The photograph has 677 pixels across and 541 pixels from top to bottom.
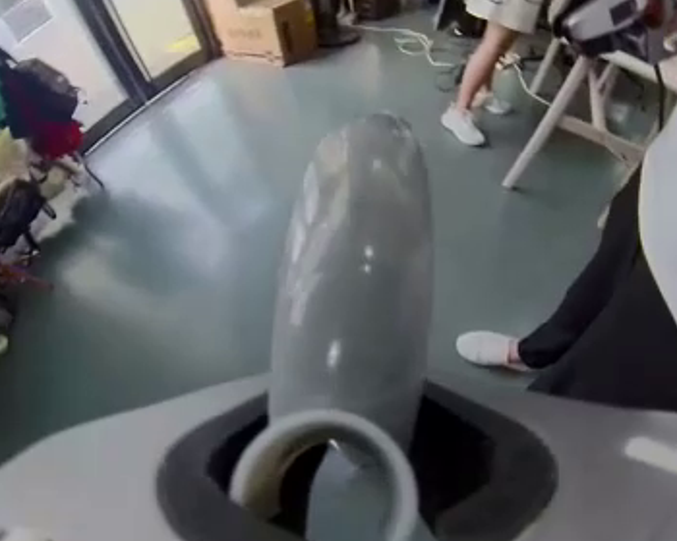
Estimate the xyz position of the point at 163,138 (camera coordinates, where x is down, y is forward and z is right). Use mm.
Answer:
(-856, 1640, -1178)

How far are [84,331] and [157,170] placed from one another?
0.97 m

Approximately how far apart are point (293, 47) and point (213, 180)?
52.83 inches

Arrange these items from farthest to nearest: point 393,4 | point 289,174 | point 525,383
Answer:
point 393,4
point 289,174
point 525,383

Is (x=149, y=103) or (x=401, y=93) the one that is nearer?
(x=401, y=93)

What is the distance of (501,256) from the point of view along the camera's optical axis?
3.491 ft

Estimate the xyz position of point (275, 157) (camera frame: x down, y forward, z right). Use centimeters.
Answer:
(-58.9, 142.7, -33.2)

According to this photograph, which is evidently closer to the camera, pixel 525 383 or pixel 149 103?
pixel 525 383

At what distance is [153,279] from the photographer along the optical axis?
46.52 inches

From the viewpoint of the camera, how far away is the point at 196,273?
1.18 metres

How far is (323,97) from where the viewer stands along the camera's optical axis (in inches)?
64.45

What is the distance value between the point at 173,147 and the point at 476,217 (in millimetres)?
1770

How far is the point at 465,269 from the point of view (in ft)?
3.48

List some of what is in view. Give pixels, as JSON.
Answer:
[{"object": "handle", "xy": [353, 256]}]

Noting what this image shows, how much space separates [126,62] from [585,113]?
10.589 feet

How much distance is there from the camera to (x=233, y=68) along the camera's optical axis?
77.60 inches

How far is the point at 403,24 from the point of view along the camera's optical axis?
2.14 metres

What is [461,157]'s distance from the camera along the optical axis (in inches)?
51.47
